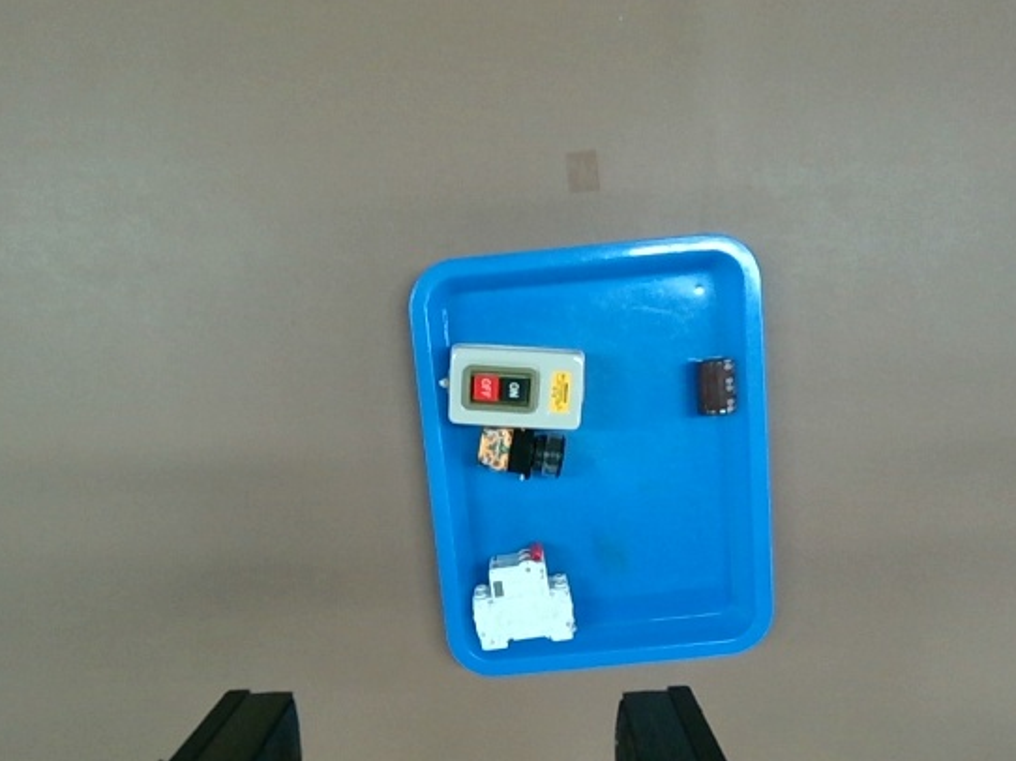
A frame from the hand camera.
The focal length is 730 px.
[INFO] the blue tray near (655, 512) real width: 10 inches.
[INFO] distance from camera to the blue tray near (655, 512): 23 inches.
